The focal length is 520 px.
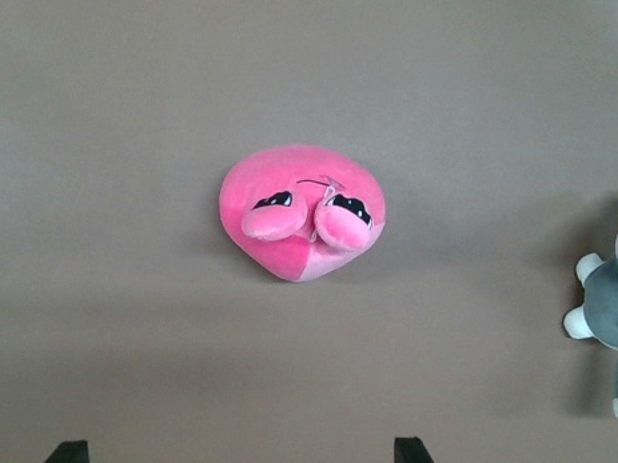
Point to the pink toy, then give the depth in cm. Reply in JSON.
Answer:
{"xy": [303, 208], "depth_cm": 46.7}

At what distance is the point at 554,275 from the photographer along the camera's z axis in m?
0.683

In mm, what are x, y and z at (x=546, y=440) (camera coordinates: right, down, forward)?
(315, 279, 689)

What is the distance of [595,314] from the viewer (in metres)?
0.631

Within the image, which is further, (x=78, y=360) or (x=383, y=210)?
(x=78, y=360)

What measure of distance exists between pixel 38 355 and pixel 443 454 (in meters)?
0.546

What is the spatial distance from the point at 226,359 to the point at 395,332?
0.222m

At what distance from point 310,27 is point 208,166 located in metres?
0.213

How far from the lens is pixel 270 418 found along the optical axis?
0.660 m

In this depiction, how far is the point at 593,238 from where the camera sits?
2.244 feet

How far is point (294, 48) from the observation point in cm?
65.2

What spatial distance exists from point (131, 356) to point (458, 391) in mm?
428

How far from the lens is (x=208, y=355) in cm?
65.2

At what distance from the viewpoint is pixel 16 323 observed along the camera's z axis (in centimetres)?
63.1

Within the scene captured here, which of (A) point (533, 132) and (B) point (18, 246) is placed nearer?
(B) point (18, 246)

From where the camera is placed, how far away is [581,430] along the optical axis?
69.2cm

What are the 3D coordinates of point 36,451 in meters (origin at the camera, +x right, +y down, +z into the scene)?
(-0.356, 0.288, 0.636)
